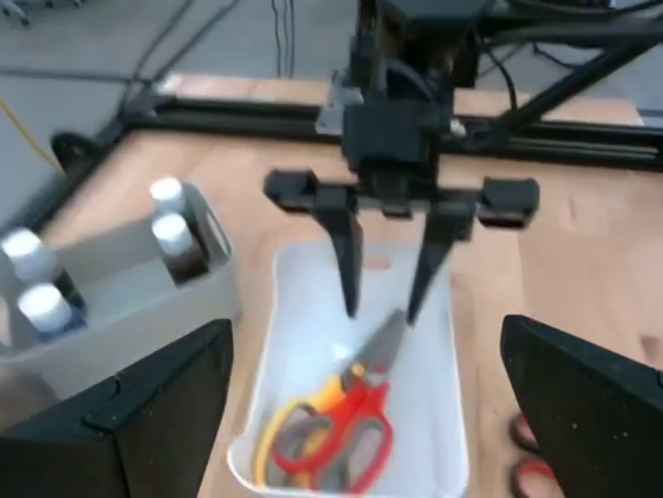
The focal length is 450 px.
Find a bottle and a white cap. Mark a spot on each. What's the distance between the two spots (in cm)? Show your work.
Bottle: pixel (33, 257), depth ~ 36.2 cm
White cap: pixel (172, 233), depth ~ 36.3 cm
Gap across the image ~ 11.5 cm
Depth gap = 36.3 - 36.2 = 0.1 cm
Total distance = sqrt(gap across the image**2 + depth gap**2) = sqrt(11.5**2 + 0.1**2) = 11.5 cm
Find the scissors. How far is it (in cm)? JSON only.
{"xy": [326, 444], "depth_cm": 30.6}
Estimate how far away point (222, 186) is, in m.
0.564
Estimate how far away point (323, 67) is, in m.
2.554
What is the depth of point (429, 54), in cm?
26.1
